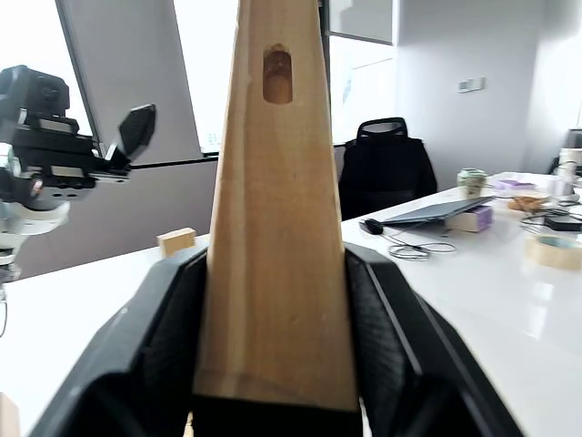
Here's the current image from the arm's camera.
1. If I drew a straight line from point (x=82, y=277) to point (x=371, y=217), how long would it be in centimeters? Leave out the unit.
91.7
2. what depth is point (x=248, y=198) at
Use centimeters. Leave out the unit.
8.3
3. how far is point (x=386, y=223) from point (x=165, y=301) in real life
Use centimeters. Leave out the unit.
91.4
4. I'd like to know how much farther point (x=386, y=223) is than point (x=82, y=277) from where the camera is. Use centimeters. Leave out the unit.
19.4
5. If I'm looking through this camera, how far away is point (x=165, y=301) in centimeters? Leave out the unit.
6.2
6. By how much does the camera's distance to point (x=371, y=217) exceed its distance to point (x=285, y=335) in centimeters? Leave out the unit.
96.1
